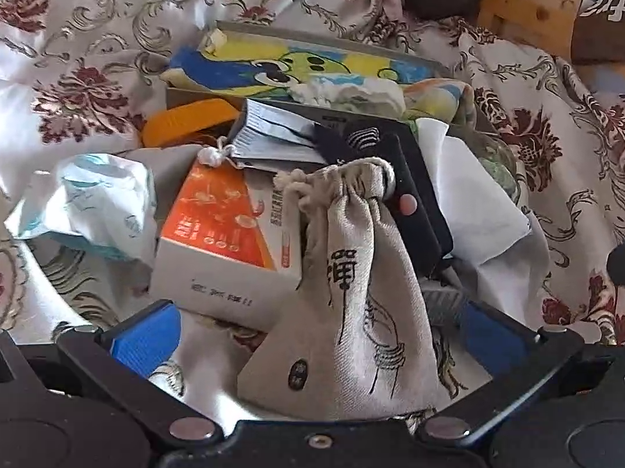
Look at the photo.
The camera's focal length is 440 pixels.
Q: Check this for me: is the orange-and-white box @ <223, 240> wider than 40 millimetres?
A: Yes
Q: In relation to the black remote, is the orange-and-white box @ <223, 240> right or left in the image?
A: Left
Q: Image-space vertical direction needed to move the black remote onto the beige drawstring pouch: up or down?
A: Down
Q: Is it left or right that the crumpled light-blue wrapper needs to move in order to be horizontally centred in the image?
A: Right
